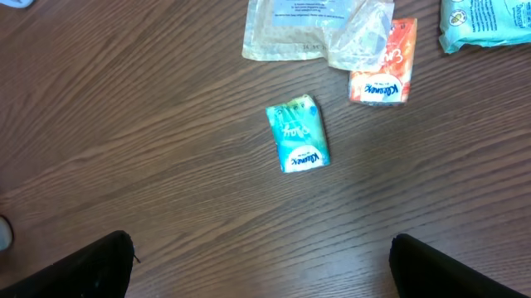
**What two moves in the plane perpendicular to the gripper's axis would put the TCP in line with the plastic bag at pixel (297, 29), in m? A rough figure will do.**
right: 0.03; up: 0.07

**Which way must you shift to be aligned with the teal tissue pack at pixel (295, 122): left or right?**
right

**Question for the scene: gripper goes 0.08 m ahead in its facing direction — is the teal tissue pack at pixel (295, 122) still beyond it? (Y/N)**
Y

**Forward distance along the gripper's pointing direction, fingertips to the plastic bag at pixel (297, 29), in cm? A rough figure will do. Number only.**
21

